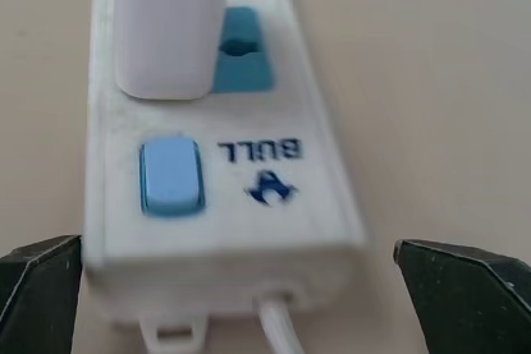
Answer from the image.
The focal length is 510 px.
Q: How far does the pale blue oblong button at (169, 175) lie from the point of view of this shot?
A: Approx. 105mm
